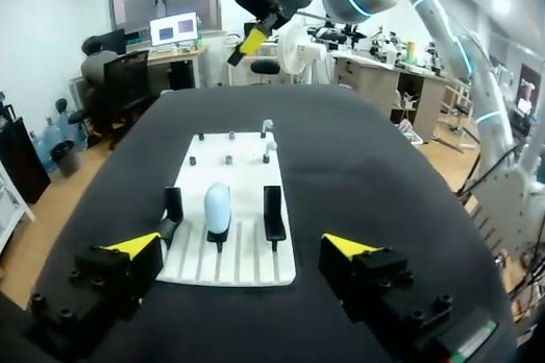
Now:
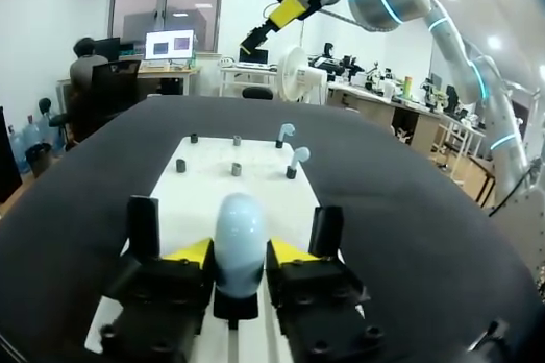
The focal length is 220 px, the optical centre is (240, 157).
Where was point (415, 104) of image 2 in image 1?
[419, 69]
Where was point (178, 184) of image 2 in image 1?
[192, 174]
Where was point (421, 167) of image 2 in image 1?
[388, 143]
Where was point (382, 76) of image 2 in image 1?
[387, 40]
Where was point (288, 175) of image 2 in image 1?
[264, 161]
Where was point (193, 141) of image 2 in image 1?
[200, 139]
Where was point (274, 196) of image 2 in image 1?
[252, 178]
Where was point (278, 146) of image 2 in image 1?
[262, 136]
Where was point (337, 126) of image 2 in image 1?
[322, 108]
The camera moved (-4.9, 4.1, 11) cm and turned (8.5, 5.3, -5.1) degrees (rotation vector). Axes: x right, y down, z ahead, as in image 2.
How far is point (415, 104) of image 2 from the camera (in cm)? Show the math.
Match in image 1: (419, 69)
Lens distortion: too large to triangulate
Depth ≈ 127.3 cm
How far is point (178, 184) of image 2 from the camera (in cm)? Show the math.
Match in image 1: (192, 174)
Lens distortion: small
Corrected for the turn = (192, 174) rotated by (-8.5, -5.3, 5.1) degrees = (166, 203)
Shift in y = 203 − 184 = 19 px
Pixels from centre = 203 − 157 = 46 px
Depth = (focal length × move down − pixels from centre × move ahead) / shift = (220 × 4.1 − 46 × 11) / 19 = (902 − 506) / 19 = 396 / 19 = 20.8 cm
